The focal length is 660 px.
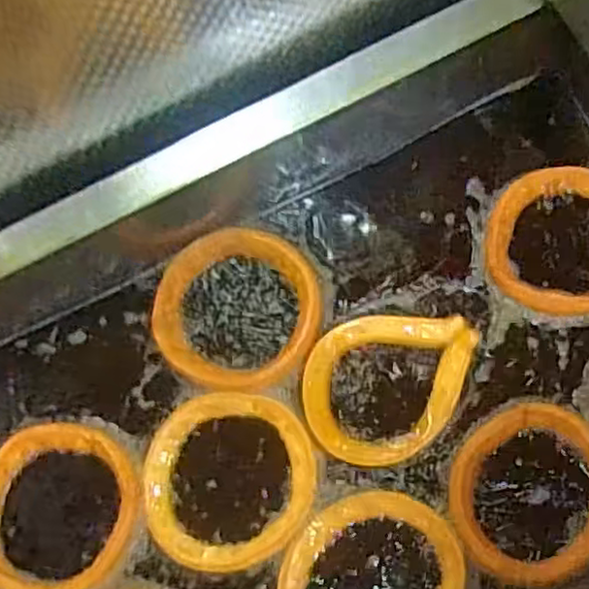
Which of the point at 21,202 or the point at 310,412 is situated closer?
the point at 310,412

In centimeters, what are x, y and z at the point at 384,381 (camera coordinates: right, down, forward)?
(8.7, 8.4, 64.0)

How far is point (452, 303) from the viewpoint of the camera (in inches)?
25.94

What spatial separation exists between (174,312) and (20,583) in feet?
0.953

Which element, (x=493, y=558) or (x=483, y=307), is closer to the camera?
(x=493, y=558)

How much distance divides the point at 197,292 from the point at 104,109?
173mm

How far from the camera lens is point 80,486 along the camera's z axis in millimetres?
651

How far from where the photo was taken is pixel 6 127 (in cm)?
69.0

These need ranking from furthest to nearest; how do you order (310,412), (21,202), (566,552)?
(21,202) → (310,412) → (566,552)

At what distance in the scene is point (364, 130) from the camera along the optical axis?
72.6 cm

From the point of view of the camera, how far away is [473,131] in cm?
72.4

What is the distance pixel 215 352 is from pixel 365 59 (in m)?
0.327

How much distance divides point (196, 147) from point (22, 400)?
11.96 inches

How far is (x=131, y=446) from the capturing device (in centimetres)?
66.7

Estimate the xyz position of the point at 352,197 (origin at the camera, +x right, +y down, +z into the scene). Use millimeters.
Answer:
(66, -97, 738)

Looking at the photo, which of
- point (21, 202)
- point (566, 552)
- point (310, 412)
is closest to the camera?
point (566, 552)

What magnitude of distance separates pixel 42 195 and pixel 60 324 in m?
0.124

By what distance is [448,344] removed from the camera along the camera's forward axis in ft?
2.106

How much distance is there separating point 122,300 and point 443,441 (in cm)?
36.2

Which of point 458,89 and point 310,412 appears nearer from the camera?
point 310,412

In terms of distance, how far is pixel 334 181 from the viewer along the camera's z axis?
74.0 cm

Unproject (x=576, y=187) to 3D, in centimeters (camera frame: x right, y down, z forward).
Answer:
(29.0, -11.1, 67.9)

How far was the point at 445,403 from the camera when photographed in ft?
2.022
